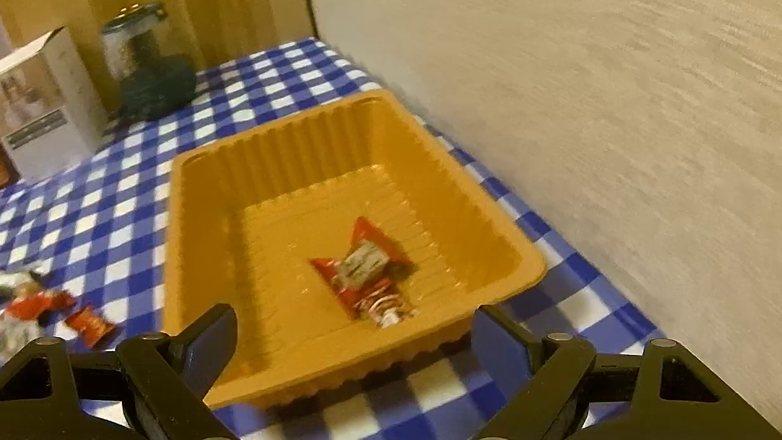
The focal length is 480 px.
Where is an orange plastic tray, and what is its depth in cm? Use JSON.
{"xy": [177, 204], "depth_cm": 35.8}
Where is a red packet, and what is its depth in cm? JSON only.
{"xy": [362, 261], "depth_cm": 31.8}
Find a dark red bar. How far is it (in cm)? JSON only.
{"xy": [385, 306], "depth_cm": 30.1}
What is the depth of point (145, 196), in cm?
50.8
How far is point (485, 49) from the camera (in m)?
0.35
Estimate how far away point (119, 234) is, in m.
0.46
